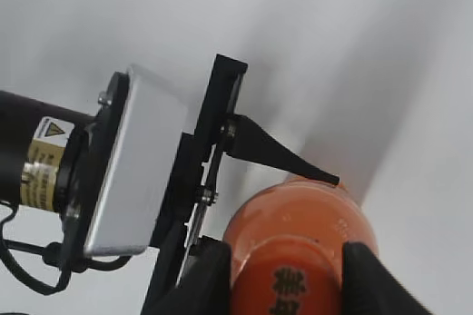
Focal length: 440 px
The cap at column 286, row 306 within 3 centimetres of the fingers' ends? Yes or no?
yes
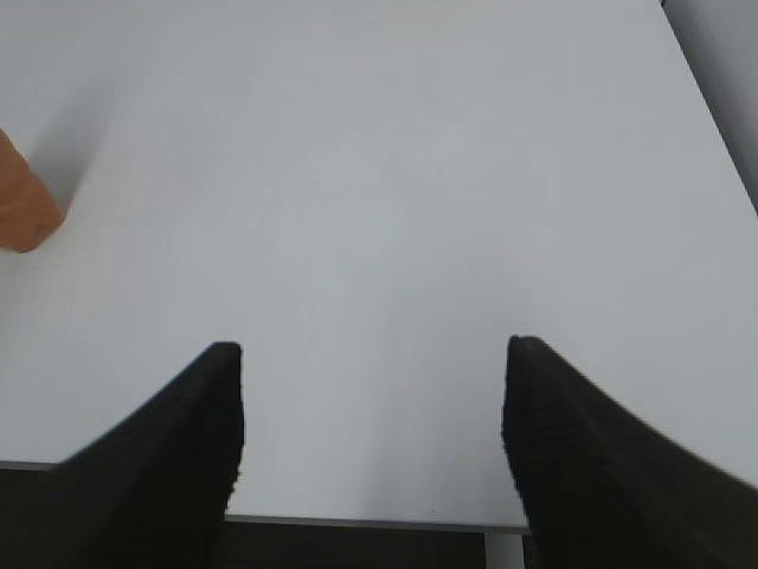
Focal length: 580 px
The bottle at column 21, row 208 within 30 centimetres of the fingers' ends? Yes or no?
no
